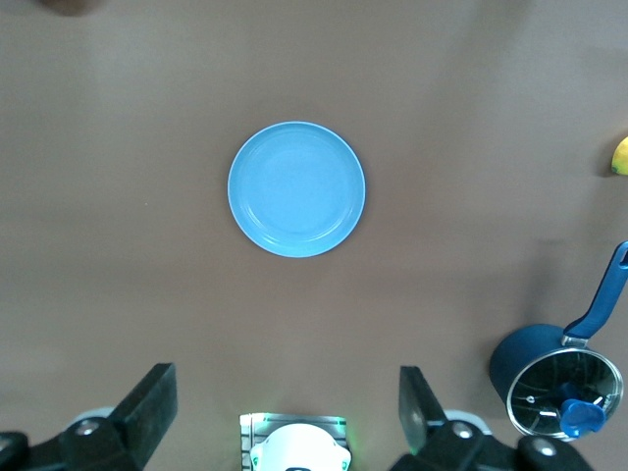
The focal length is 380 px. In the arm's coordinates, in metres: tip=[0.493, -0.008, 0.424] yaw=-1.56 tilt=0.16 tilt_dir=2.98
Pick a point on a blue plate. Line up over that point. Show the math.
Blue plate: at (297, 190)
Going straight down, the gripper lands at: (314, 200)
Gap right in the image ≈ -0.025 m
Gap up in the image ≈ 0.015 m
Image right, in the arm's axes = (cos(yaw), sin(yaw)) = (cos(-1.56), sin(-1.56)) = (0.011, -1.000)
Image up, in the arm's axes = (-sin(yaw), cos(yaw)) = (1.000, 0.011)
Move = gap right × image right + gap up × image up = -0.025 × (0.011, -1.000) + 0.015 × (1.000, 0.011) = (0.015, 0.025) m
Target = tip + move = (0.493, -0.008) + (0.015, 0.025) = (0.508, 0.017) m
Length of the move = √(0.015² + 0.025²) = 0.029 m
Lined up before moving (within 0.02 m)? 0.029 ≥ 0.02, so no
